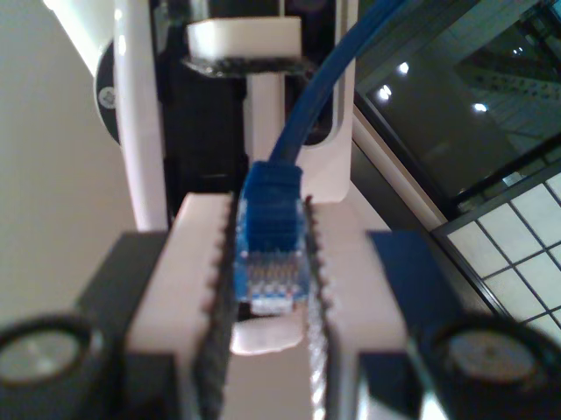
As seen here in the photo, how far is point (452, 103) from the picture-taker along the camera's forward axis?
2.387m

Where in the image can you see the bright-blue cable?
(334, 79)

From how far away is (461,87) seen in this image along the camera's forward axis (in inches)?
93.13

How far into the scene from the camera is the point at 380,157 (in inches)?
94.32

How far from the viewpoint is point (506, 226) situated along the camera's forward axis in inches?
87.42

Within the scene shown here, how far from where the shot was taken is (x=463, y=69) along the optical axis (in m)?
2.347

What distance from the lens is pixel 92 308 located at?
0.074m

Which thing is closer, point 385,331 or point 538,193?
point 385,331

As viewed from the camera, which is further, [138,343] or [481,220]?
[481,220]

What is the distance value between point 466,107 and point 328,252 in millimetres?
2485

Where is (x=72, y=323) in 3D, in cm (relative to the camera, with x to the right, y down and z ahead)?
(-2.6, 1.4, 6.8)

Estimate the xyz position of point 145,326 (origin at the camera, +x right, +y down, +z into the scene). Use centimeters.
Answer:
(-1.7, 1.5, 6.9)

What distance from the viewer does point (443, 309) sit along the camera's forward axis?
7.6cm

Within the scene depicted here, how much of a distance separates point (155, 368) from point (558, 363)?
4.6 cm

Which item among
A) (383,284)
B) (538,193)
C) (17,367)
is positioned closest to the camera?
(17,367)

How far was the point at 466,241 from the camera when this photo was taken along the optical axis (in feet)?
7.716

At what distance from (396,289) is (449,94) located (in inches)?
97.31

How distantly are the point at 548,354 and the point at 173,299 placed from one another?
4.8 cm
